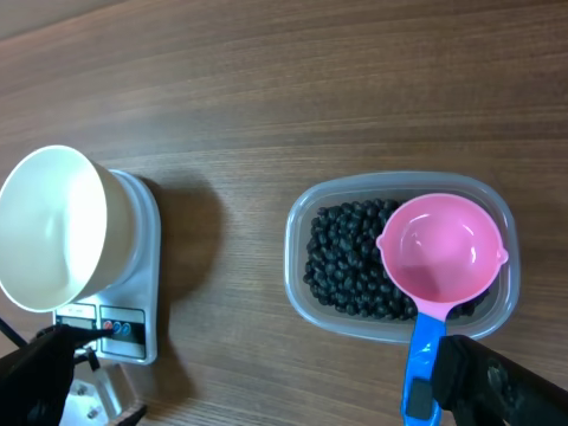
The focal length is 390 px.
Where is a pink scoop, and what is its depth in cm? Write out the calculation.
Pixel: (438, 241)
Endpoints: (397, 286), (485, 212)
Size in the image = √((485 - 397)² + (286 - 212)²) = 115 px
Real size ≈ 7.4 cm
Distance from the camera = focal length · real size / size in the image = 390 · 7.4 / 115 = 25.1 cm
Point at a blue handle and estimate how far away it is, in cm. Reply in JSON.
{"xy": [431, 324], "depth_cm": 25.1}
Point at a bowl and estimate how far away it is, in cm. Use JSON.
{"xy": [399, 185], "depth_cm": 28.7}
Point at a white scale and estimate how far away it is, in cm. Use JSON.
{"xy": [120, 308], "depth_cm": 43.0}
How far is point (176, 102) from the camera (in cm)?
46.9
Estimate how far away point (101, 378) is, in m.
0.313
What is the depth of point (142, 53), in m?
0.504
